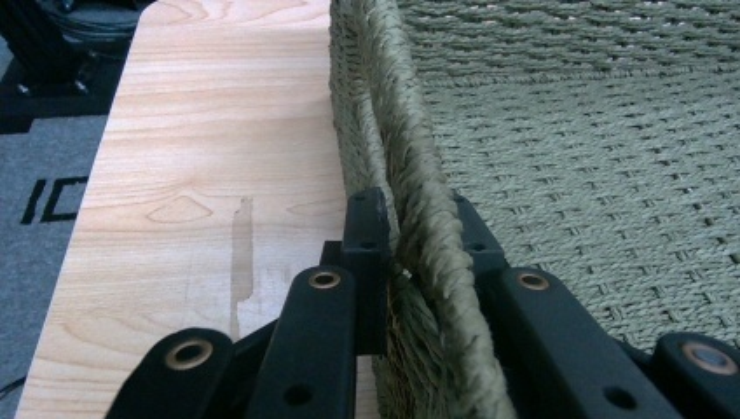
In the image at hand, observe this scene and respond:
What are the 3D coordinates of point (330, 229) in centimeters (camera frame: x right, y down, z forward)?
(-2.0, 1.0, 19.0)

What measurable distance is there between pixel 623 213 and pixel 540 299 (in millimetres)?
164

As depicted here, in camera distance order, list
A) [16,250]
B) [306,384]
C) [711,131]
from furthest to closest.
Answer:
1. [16,250]
2. [711,131]
3. [306,384]

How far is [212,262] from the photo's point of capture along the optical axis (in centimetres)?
17.7

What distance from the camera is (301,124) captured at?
0.226 metres

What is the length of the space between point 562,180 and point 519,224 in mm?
42

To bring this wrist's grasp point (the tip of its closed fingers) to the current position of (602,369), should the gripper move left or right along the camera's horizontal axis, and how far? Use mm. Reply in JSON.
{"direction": "right", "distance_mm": 23}

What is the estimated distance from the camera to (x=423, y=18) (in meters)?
0.210

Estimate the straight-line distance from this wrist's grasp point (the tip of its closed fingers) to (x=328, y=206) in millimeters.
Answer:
89

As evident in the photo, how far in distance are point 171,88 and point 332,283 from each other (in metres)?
0.220

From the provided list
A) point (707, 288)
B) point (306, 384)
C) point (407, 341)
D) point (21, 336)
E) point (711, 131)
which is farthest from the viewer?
point (21, 336)

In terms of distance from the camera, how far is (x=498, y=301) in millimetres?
70

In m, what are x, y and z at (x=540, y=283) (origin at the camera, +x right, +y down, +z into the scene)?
(0.033, 0.014, 0.073)

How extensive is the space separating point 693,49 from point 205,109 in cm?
32.1

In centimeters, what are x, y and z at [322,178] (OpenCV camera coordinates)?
(-2.6, -1.7, 20.6)

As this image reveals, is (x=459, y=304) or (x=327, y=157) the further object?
(x=327, y=157)

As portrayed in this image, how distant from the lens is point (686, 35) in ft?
0.794

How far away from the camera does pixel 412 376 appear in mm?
77

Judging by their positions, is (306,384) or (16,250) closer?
(306,384)

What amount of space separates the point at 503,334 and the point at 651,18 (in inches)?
10.45

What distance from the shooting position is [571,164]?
0.692 feet

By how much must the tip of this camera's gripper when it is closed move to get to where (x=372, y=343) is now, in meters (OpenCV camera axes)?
(-0.009, 0.022, -0.030)

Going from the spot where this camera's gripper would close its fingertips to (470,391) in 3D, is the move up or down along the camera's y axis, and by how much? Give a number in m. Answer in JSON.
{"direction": "down", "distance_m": 0.019}

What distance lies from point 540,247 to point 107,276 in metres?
0.201

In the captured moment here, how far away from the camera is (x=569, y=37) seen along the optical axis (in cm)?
22.8

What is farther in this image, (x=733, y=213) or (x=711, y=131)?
(x=711, y=131)

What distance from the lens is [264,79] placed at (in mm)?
245
